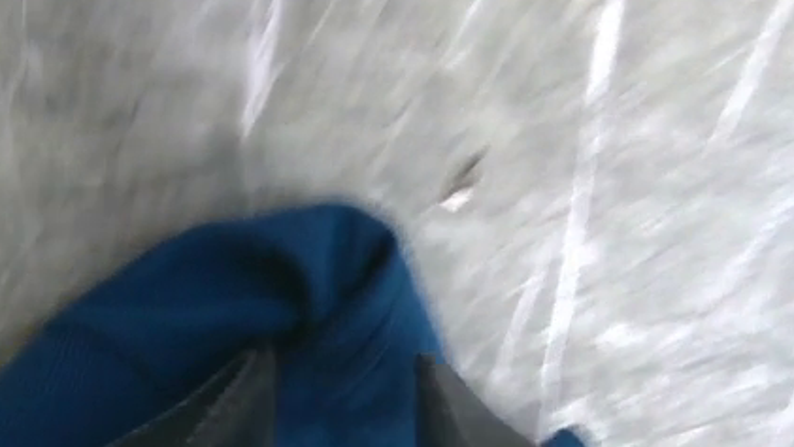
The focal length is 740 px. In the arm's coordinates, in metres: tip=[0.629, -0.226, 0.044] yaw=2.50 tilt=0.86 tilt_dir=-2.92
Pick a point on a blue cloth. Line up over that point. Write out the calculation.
Blue cloth: pixel (314, 281)
Going straight down, the gripper lands at: (323, 355)
Offset right in the image ≈ -0.004 m
Offset up in the image ≈ 0.017 m
Image right, in the arm's axes = (cos(yaw), sin(yaw)) = (cos(2.50), sin(2.50)) = (-0.801, 0.598)
Image up, in the arm's axes = (-sin(yaw), cos(yaw)) = (-0.598, -0.801)
Move = offset right · image right + offset up · image up = -0.004 · (-0.801, 0.598) + 0.017 · (-0.598, -0.801) = (-0.007, -0.016) m
Goal = tip + move = (0.629, -0.226) + (-0.007, -0.016) = (0.622, -0.242) m
Distance to move = √((-0.007)² + (-0.016)²) = 0.017 m
Lined up before the move (within 0.02 m)? 0.017 < 0.02, so yes
